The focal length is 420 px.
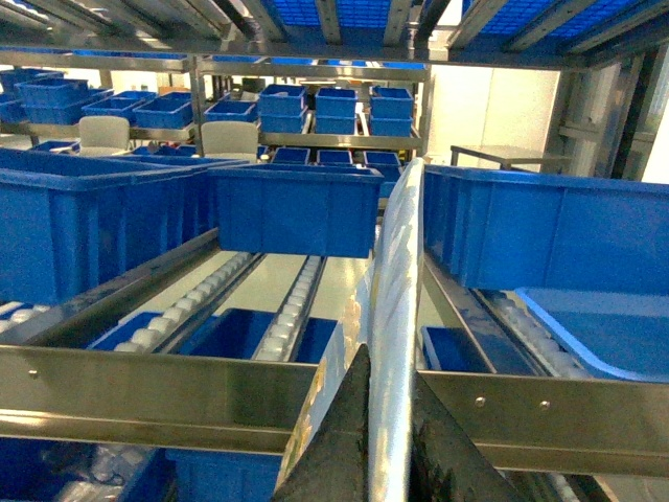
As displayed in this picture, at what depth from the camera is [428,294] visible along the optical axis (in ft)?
2.298

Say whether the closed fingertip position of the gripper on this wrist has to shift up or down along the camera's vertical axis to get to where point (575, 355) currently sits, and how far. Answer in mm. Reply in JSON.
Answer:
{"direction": "down", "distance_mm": 76}

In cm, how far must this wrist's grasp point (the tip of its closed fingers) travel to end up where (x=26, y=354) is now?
42.2

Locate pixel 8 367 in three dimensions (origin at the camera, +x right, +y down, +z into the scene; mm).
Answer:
(-312, 101, 387)

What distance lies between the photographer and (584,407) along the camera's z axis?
0.376m

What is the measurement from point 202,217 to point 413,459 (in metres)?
0.884

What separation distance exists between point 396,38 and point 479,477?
43.09 inches

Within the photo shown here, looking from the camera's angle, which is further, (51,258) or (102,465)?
(102,465)

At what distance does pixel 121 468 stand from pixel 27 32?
112.6cm

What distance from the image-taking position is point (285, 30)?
104.8 cm

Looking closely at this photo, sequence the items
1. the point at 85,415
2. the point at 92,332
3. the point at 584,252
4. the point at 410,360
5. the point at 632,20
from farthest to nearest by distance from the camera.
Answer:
the point at 632,20, the point at 584,252, the point at 92,332, the point at 85,415, the point at 410,360

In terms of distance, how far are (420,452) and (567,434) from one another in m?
0.388

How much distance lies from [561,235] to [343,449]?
59.4 centimetres

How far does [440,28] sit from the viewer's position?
40.74 inches

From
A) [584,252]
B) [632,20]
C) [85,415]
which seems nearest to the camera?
[85,415]

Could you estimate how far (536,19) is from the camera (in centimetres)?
89.9

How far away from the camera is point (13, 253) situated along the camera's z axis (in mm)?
504

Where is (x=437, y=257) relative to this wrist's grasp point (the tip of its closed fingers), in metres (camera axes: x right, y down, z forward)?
(0.164, -0.026, 0.679)

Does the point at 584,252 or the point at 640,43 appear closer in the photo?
the point at 584,252

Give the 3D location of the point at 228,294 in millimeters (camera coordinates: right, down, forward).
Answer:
(-188, 57, 680)

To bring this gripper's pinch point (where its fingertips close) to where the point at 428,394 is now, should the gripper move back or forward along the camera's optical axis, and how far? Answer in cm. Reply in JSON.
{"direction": "back", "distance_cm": 2.2}

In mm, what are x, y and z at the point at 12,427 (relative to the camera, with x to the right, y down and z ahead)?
(-314, 159, 394)

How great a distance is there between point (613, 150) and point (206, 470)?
1156 mm

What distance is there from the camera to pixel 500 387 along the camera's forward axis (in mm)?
368

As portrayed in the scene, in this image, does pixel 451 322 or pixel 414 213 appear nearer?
pixel 414 213

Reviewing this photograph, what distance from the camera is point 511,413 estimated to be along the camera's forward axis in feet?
1.226

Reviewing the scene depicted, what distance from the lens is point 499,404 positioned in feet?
1.218
